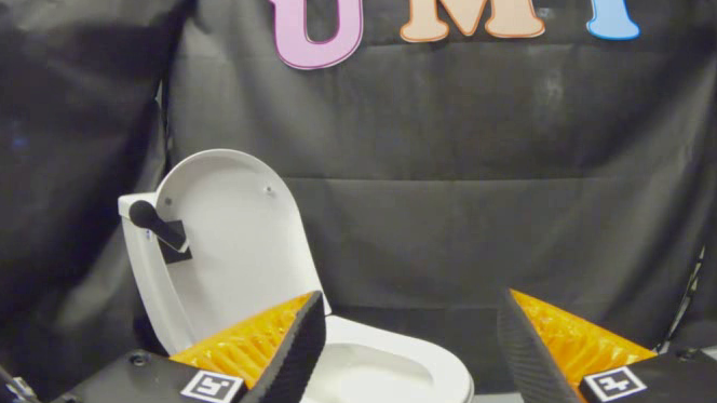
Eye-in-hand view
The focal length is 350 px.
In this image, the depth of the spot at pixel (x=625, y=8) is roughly 21.8 inches.
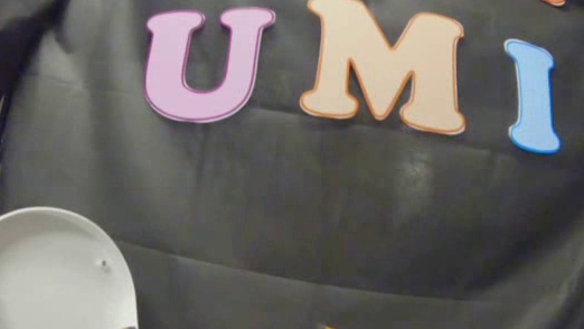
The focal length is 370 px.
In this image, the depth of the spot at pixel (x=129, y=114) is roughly 29.4 inches.
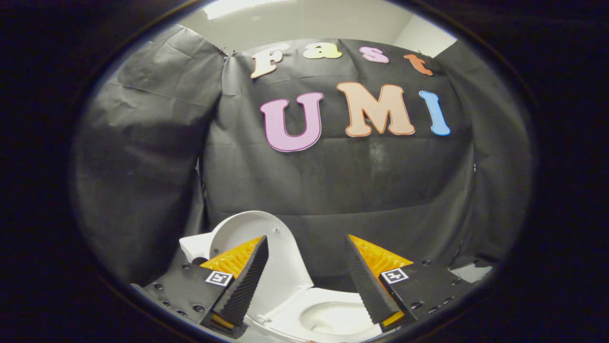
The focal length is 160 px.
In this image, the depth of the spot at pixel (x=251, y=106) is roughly 26.9 inches.
